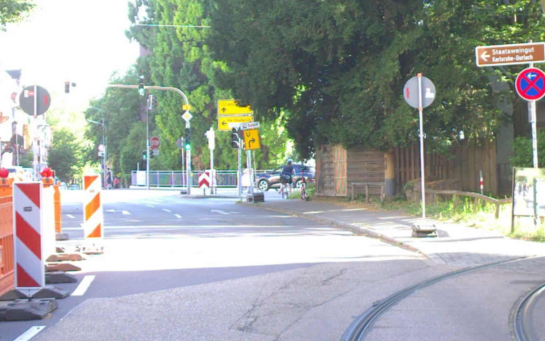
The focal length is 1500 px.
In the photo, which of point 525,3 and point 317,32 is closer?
point 317,32

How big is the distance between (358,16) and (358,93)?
3533 mm

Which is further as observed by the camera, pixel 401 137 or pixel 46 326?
pixel 401 137

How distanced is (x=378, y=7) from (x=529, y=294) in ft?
93.6

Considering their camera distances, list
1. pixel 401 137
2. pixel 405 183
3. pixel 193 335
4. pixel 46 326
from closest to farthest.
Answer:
pixel 193 335, pixel 46 326, pixel 401 137, pixel 405 183

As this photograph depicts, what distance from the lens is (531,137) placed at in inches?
1899

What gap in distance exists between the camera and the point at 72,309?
1548cm

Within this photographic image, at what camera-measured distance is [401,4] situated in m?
45.3

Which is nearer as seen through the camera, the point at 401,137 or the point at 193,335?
the point at 193,335

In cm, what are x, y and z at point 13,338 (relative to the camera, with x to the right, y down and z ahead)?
(-227, 146, 1326)

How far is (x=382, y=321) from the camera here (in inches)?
575

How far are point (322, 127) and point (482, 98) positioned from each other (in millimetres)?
10850

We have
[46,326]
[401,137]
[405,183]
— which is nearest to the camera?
[46,326]

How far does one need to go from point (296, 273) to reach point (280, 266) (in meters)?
1.66

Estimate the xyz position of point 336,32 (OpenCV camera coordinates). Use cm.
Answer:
(187, -403, 4407)

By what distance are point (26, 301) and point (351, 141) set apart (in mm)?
33244

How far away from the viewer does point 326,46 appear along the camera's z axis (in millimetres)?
44171

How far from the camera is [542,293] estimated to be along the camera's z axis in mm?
17264

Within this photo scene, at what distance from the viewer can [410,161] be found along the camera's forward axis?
47551 millimetres

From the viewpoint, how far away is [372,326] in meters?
14.5

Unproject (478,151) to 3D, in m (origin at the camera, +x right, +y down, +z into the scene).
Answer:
(6.36, -0.58, 46.02)

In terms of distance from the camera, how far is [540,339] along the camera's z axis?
13051mm

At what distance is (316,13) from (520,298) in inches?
1114
